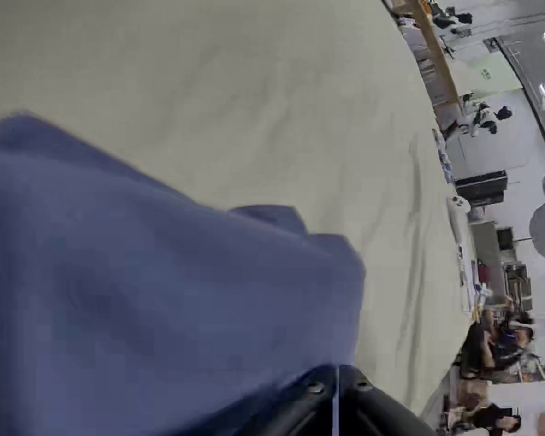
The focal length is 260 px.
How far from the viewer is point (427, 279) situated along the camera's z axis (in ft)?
0.984

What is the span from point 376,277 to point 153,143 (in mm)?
191

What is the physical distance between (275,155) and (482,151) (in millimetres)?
5210

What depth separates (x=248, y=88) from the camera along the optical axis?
0.134m

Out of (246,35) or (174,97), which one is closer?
(174,97)

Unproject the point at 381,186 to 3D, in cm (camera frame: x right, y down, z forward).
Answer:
(10.5, -3.3, 24.2)

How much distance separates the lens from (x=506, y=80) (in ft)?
9.955

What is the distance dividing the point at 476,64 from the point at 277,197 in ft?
19.361

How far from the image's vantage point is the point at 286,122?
155 millimetres

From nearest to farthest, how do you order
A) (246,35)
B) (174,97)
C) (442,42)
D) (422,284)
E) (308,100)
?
(174,97)
(246,35)
(308,100)
(422,284)
(442,42)

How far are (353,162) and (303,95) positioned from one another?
71 mm

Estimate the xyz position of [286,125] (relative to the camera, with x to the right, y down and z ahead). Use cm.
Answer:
(0.6, -5.6, 15.4)

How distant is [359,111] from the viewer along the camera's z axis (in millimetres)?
239

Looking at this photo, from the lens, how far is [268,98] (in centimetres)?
14.5

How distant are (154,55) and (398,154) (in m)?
0.294

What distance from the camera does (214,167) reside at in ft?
0.337

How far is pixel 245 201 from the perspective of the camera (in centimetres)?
11.3

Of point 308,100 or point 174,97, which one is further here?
point 308,100

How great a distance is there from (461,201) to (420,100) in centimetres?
30.2

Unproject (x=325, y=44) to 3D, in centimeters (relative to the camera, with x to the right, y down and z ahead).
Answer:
(4.1, -16.7, 21.6)

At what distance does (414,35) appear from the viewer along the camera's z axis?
10.373 feet

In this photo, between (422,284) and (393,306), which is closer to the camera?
(393,306)

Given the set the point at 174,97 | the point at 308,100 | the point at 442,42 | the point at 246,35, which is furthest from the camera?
the point at 442,42
